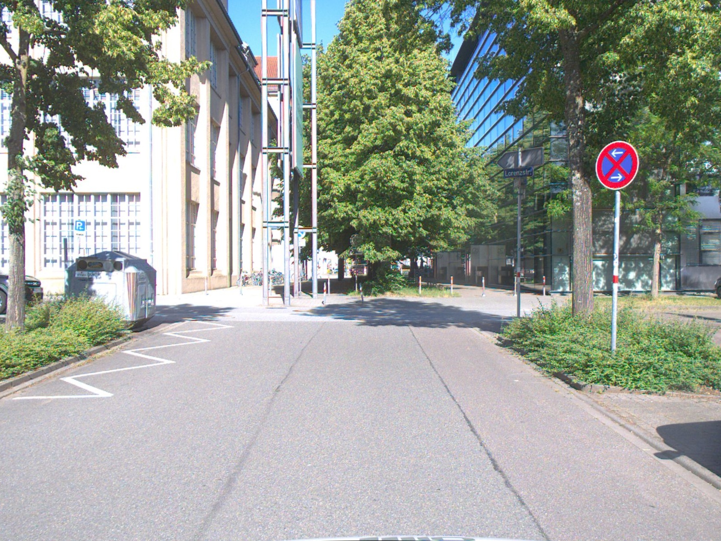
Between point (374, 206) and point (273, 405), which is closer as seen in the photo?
point (273, 405)

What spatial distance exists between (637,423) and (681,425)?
1.34ft

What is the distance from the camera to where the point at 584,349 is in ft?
32.5

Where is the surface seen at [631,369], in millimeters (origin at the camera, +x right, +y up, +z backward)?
(3334, -1163, -8880)

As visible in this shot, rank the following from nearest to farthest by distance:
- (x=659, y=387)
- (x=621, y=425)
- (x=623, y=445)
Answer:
(x=623, y=445) → (x=621, y=425) → (x=659, y=387)

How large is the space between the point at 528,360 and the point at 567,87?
4.27 m

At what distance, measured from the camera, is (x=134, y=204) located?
117 ft

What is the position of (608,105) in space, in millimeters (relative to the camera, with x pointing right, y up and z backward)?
(4077, 2585, -11841)

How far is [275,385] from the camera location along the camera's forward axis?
30.4 feet

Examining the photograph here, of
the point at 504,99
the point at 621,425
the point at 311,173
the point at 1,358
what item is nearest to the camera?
the point at 621,425

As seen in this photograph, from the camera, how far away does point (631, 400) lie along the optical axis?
8117mm

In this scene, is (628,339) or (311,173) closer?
(628,339)

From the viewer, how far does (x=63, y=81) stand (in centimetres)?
1220

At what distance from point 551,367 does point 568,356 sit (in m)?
0.30

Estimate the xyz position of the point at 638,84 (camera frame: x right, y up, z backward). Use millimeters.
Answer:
(4379, 2801, -11348)

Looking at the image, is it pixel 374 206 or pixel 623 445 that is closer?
pixel 623 445

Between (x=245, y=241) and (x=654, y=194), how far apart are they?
124 feet

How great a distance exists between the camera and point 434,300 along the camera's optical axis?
31470 mm

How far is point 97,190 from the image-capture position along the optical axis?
35.1 m

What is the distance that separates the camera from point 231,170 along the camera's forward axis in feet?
177

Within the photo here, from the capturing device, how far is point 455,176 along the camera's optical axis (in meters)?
34.4

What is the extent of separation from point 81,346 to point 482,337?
7.48 meters

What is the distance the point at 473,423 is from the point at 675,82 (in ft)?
18.6
